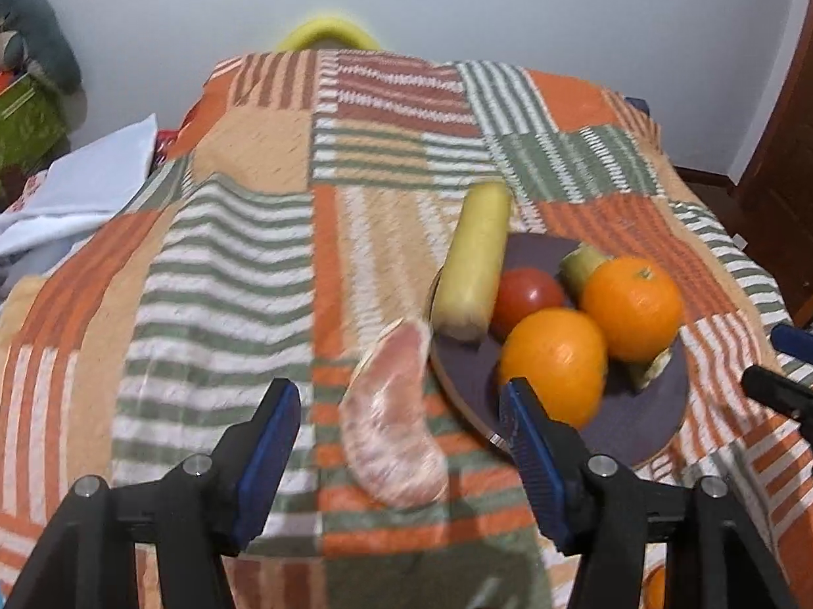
A string stretched from the peeled pomelo segment at (395, 460) to the patchwork bedspread at (296, 219) would measure 0.21m.
Width-wise, the peeled pomelo segment comes in at 0.04m.
Of the peeled pomelo segment and the red fruit at (526, 290), the one sitting further away is the red fruit.
